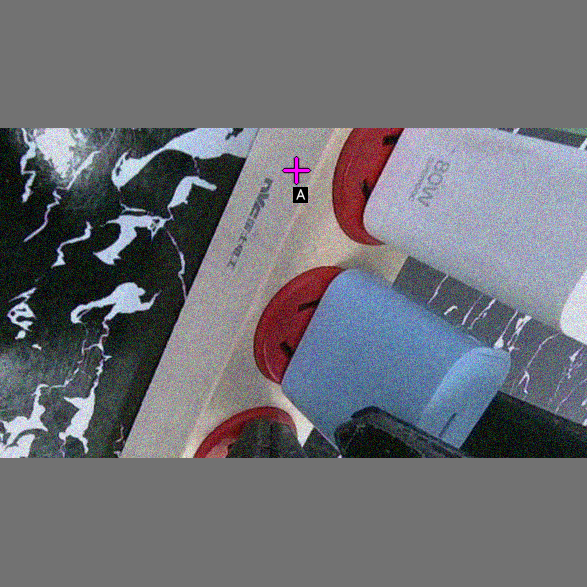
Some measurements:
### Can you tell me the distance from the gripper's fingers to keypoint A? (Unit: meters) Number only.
0.070

